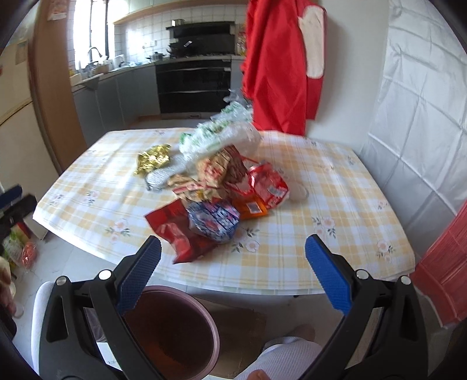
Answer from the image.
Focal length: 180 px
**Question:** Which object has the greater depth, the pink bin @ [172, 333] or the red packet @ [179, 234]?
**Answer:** pink bin

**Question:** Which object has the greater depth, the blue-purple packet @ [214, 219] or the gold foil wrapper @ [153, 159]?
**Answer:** gold foil wrapper

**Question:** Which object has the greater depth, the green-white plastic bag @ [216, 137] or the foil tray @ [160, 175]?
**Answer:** foil tray

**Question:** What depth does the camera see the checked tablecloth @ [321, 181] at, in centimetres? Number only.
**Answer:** 48.8

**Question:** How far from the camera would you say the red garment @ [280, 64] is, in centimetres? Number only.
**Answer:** 50.5

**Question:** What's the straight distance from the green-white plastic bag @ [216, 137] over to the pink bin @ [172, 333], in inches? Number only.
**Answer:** 23.2

